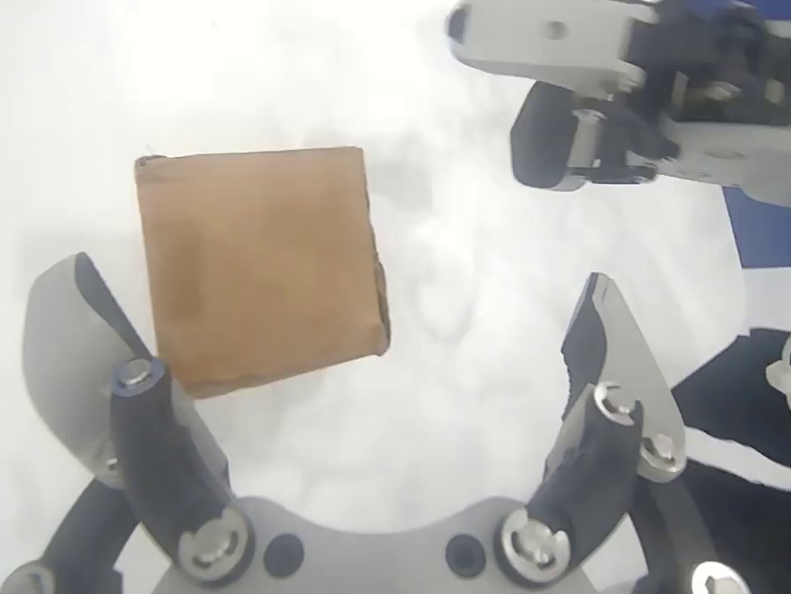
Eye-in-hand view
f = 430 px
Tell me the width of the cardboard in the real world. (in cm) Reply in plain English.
7.9 centimeters

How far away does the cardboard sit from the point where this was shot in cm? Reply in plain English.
Close to 14.9 centimeters.

